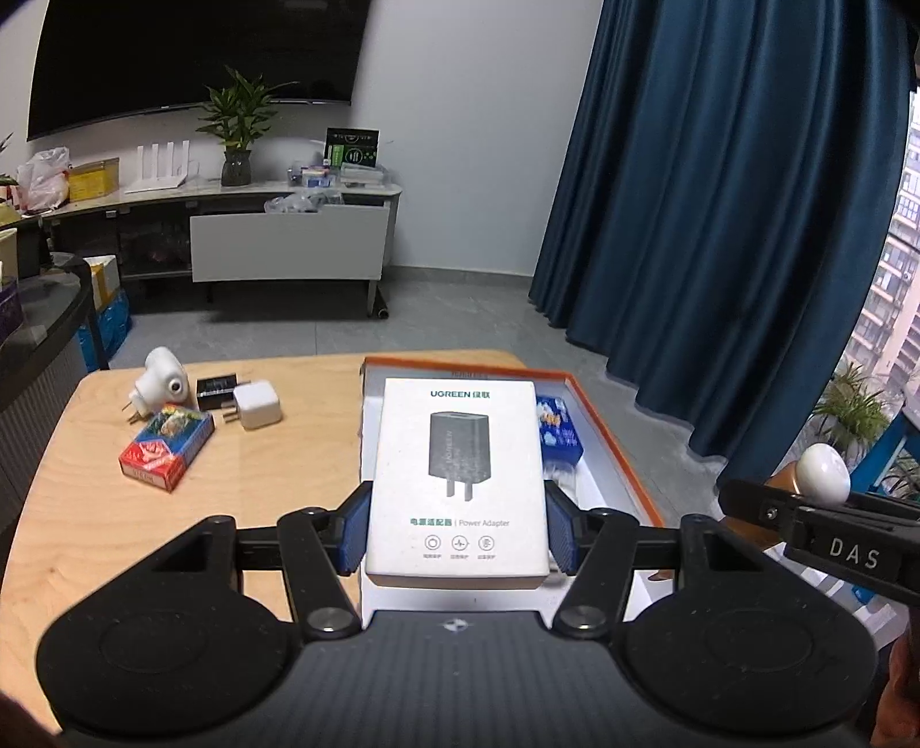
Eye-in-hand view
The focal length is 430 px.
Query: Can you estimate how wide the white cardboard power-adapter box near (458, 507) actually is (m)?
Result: About 0.057 m across.
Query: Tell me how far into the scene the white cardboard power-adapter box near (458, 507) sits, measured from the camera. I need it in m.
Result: 0.135 m.
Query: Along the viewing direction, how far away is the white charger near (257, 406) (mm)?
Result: Somewhere near 379 mm.
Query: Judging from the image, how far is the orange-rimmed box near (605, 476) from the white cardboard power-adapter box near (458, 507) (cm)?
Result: I get 29.9 cm.
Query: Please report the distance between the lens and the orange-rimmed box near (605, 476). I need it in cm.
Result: Maybe 39.5 cm.
